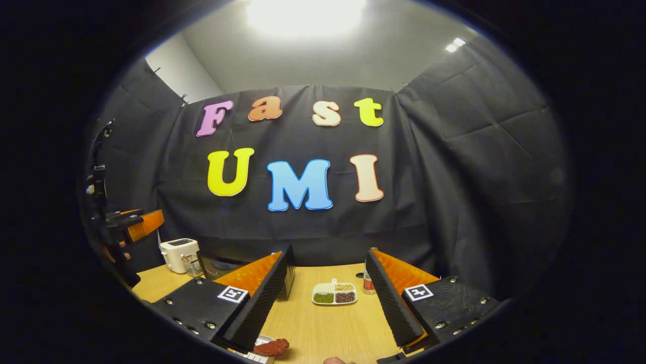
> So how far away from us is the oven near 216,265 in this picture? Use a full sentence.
Looking through the camera, the oven near 216,265 is about 39.5 cm away.
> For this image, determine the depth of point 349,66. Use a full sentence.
Point 349,66 is at a depth of 150.8 cm.
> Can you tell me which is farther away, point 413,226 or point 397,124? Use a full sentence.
Of point 413,226 and point 397,124, the one sitting further away is point 397,124.
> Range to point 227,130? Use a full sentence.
Point 227,130 has a depth from the camera of 85.6 cm.
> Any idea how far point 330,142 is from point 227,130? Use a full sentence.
Point 227,130 lies at a distance from point 330,142 of about 67.9 cm.
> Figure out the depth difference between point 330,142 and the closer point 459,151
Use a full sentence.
In this image, point 330,142 is behind point 459,151 by roughly 28.9 cm.
